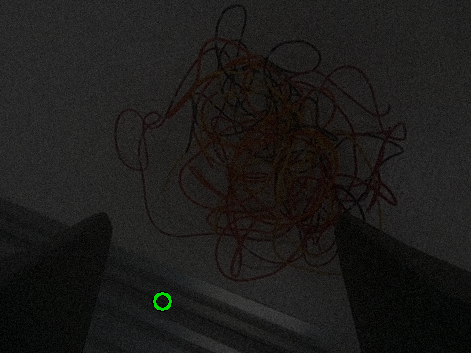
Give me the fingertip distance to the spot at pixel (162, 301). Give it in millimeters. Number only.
187
